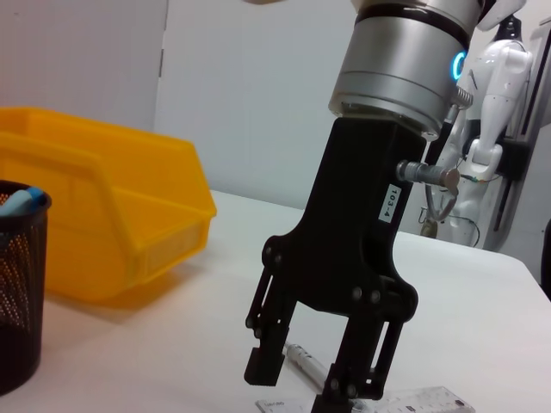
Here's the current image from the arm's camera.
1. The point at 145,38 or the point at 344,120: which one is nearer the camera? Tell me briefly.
It's the point at 344,120.
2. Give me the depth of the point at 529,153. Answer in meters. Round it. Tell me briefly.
Roughly 1.81 m.
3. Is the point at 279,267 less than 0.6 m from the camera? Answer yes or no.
Yes.
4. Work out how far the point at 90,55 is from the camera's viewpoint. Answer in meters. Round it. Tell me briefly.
About 0.67 m from the camera.
